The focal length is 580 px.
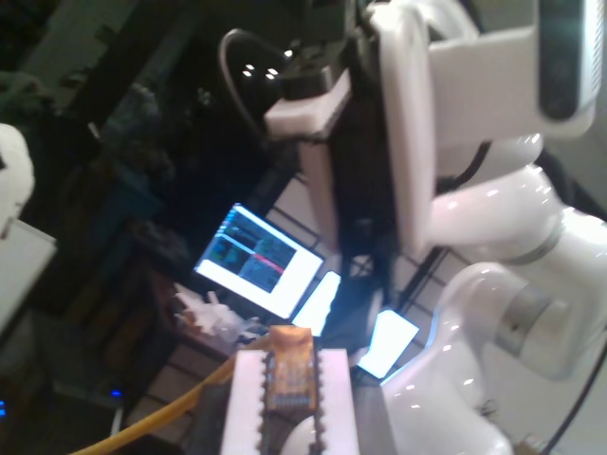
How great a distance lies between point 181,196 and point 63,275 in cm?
74.5

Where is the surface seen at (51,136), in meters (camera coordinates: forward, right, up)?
(2.886, -1.251, 0.474)

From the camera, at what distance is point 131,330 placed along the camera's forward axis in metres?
2.454

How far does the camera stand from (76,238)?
2858mm

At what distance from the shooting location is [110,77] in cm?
308.3

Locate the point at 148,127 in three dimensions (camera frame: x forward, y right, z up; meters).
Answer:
(3.184, -0.856, 0.572)

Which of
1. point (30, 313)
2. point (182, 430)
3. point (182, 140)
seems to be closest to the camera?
point (30, 313)

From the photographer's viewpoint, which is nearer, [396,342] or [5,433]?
[5,433]

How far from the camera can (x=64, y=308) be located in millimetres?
2745

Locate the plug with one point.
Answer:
(287, 379)

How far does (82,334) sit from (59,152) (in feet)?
3.375

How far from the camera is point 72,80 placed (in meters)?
3.066

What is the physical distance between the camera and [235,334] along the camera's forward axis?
7.941 feet

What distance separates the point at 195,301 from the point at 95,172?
975 mm

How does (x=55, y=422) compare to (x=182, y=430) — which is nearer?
(x=55, y=422)

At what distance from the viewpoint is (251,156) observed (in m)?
3.423

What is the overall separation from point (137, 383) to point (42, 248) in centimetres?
84.7

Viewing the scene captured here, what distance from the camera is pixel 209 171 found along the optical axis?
130.34 inches
